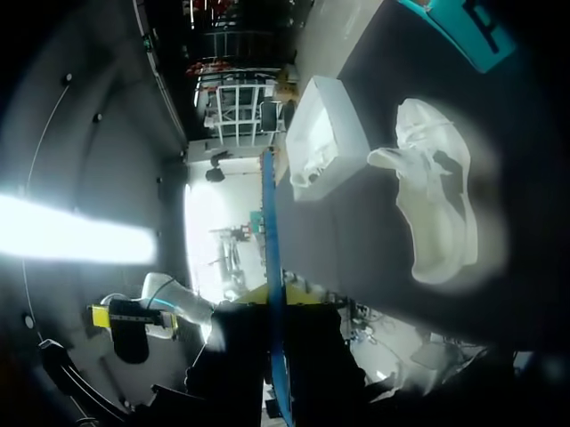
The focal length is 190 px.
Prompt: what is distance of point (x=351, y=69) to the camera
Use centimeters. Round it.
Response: Approx. 38 cm

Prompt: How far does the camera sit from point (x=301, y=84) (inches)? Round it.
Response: Approx. 101 in

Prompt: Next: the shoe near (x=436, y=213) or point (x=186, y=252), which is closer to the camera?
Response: The shoe near (x=436, y=213)

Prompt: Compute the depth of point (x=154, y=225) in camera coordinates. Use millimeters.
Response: Approx. 3792 mm

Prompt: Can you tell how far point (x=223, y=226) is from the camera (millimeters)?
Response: Approx. 4660 mm

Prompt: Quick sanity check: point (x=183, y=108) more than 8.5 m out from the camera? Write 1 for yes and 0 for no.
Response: 0

